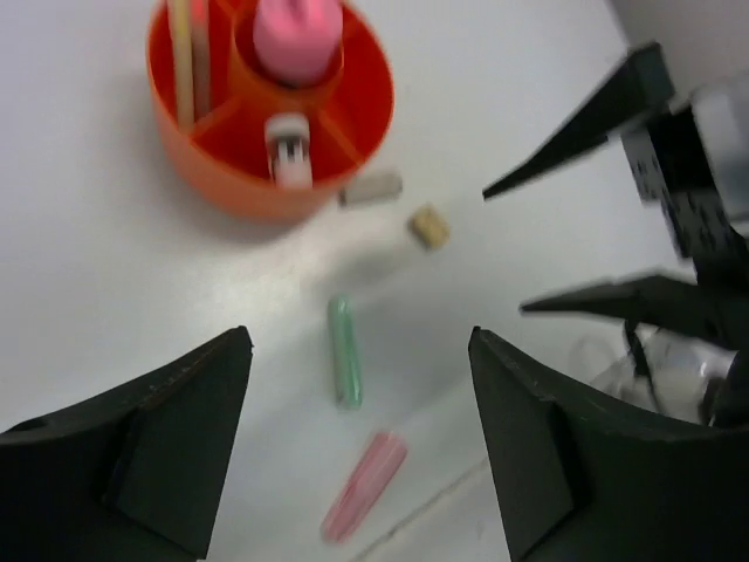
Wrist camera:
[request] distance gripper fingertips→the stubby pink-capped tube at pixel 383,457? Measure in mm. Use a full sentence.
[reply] Right now, the stubby pink-capped tube at pixel 383,457 is 227mm from the gripper tips.
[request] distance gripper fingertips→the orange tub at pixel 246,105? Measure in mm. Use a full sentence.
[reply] Right now, the orange tub is 185mm from the gripper tips.
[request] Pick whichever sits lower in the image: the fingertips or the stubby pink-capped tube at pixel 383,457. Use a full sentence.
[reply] The stubby pink-capped tube at pixel 383,457 is lower in the image.
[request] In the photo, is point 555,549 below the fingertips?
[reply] Yes.
